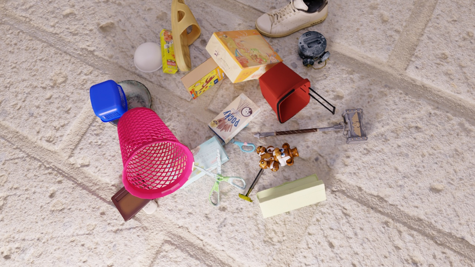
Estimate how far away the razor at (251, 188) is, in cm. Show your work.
Edges: (261, 168), (249, 201)
True size parallel to the image plane ≈ 10.1 cm
Size in pixels = √((261 - 249)² + (201 - 168)²) = 35 px
Focal length ≈ 340 px
Distance = focal length · true size / size in pixels = 340 · 10.1 / 35 = 98.1 cm
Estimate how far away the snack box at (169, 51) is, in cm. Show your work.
Edges: (163, 29), (170, 74)
True size parallel to the image plane ≈ 14.9 cm
Size in pixels = √((170 - 163)² + (74 - 29)²) = 46 px
Distance = focal length · true size / size in pixels = 340 · 14.9 / 46 = 110.1 cm
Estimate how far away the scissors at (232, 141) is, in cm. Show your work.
Edges: (216, 135), (255, 146)
True size parallel to the image plane ≈ 12.5 cm
Size in pixels = √((255 - 216)² + (146 - 135)²) = 41 px
Distance = focal length · true size / size in pixels = 340 · 12.5 / 41 = 103.7 cm
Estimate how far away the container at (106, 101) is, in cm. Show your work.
Edges: (103, 81), (115, 119)
True size parallel to the image plane ≈ 12.2 cm
Size in pixels = √((115 - 103)² + (119 - 81)²) = 40 px
Distance = focal length · true size / size in pixels = 340 · 12.2 / 40 = 103.7 cm
